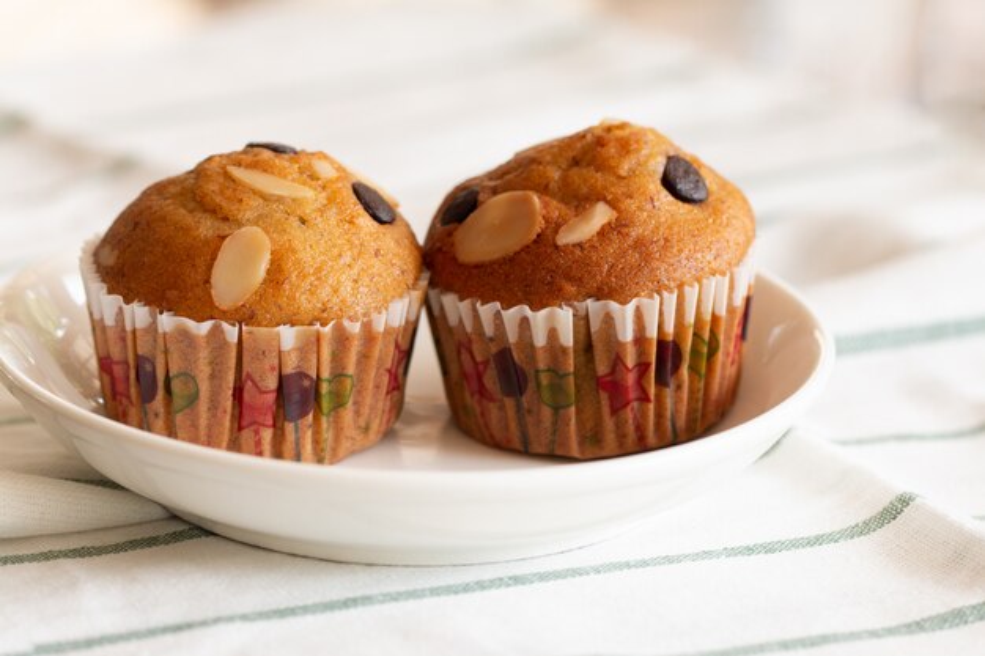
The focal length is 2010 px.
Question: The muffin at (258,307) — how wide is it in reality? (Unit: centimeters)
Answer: roughly 6.3 cm

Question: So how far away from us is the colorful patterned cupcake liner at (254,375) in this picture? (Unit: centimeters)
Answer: The colorful patterned cupcake liner at (254,375) sits about 38.5 cm away.

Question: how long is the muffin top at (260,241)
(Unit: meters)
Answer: It comes to about 0.061 m.

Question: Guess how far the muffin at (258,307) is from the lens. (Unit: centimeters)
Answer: It's roughly 37.9 cm from the lens.

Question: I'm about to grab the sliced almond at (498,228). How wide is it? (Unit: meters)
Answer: 0.011 m, roughly.

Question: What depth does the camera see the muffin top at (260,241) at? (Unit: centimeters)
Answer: 38.1 cm.

